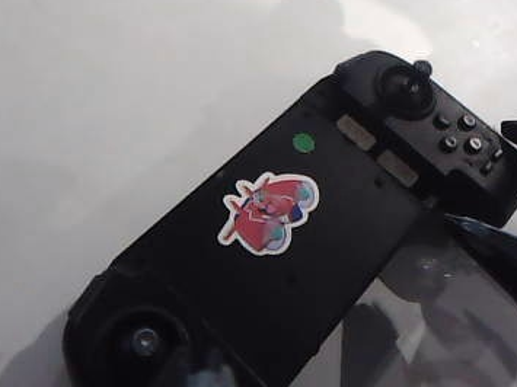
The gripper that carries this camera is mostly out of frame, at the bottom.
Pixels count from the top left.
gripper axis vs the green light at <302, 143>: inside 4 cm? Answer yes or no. No.
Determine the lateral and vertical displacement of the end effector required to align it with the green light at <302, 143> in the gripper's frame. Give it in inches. 1.1 right and 3.3 down
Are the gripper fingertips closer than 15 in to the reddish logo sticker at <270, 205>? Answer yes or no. Yes.
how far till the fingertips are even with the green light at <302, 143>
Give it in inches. 7.7
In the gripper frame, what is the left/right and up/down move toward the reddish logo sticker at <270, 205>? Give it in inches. 0.5 right and 3.8 down
